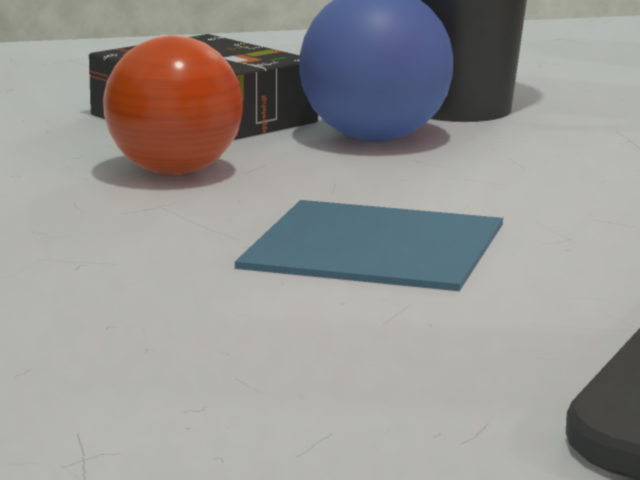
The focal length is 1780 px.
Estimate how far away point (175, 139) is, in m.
0.70
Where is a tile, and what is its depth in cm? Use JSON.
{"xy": [373, 245], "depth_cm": 63.5}
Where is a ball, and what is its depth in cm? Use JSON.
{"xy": [376, 67], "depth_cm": 74.7}
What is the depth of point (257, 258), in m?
0.62
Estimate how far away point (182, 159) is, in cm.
71.1
